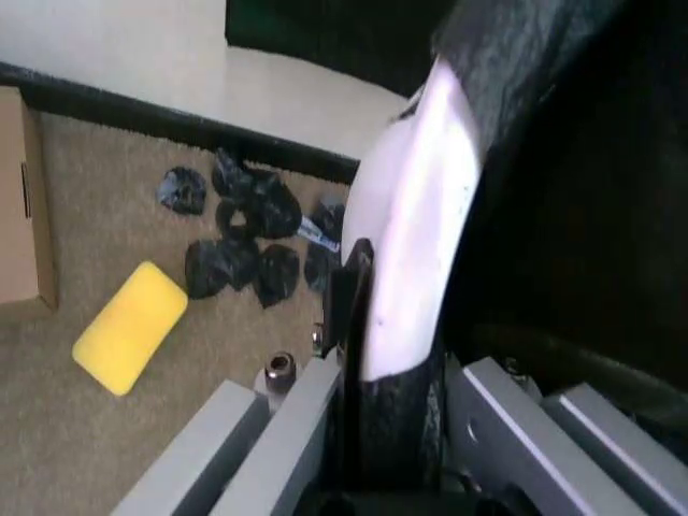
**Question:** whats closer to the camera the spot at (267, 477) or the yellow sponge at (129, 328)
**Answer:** spot at (267, 477)

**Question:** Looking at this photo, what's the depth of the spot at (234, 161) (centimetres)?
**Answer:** 52.4

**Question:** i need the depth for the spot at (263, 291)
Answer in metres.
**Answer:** 0.504

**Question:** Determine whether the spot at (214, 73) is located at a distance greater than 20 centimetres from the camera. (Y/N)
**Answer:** Y

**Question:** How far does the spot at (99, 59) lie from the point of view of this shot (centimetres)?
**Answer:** 39.0

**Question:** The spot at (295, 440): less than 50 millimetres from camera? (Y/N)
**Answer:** N

